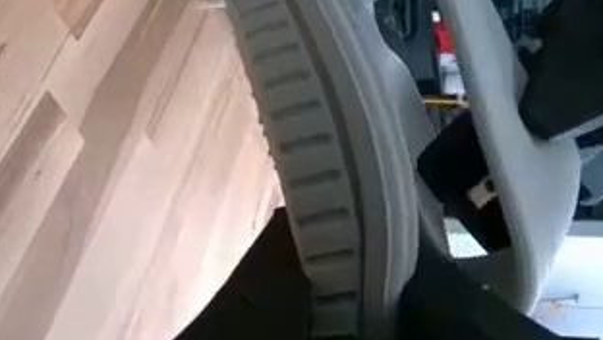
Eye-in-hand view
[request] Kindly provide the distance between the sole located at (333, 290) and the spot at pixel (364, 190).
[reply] 0.5 in
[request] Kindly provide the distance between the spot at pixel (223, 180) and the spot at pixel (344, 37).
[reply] 18.8 in
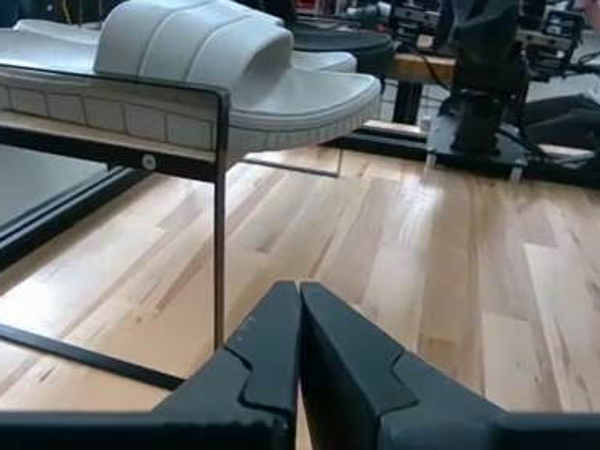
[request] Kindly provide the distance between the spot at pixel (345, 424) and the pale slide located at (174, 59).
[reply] 8.1 in
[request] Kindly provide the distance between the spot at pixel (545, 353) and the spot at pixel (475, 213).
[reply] 9.2 in
